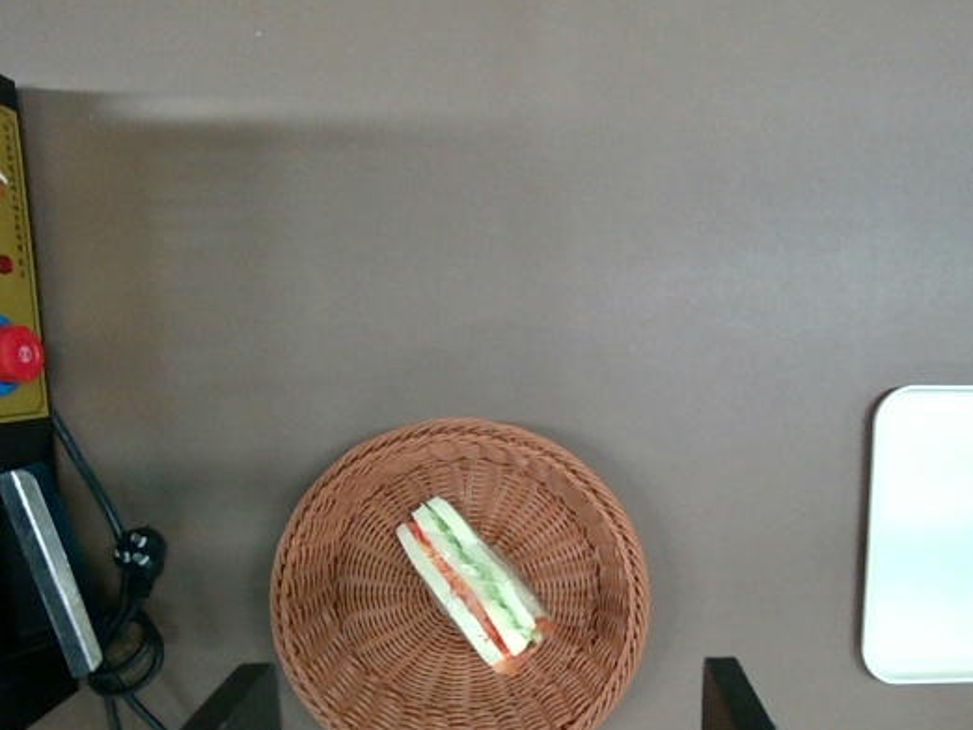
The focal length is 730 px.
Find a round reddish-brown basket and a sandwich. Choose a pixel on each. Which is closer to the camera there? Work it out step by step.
Round reddish-brown basket: pixel (356, 676), depth ≈ 59.7 cm
Sandwich: pixel (476, 581), depth ≈ 52.7 cm
Comparison: 52.7 < 59.7
Closer: sandwich
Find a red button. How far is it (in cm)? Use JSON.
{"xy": [6, 351], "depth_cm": 50.6}
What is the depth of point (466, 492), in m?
0.596
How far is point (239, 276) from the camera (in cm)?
58.1
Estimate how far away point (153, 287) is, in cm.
57.8
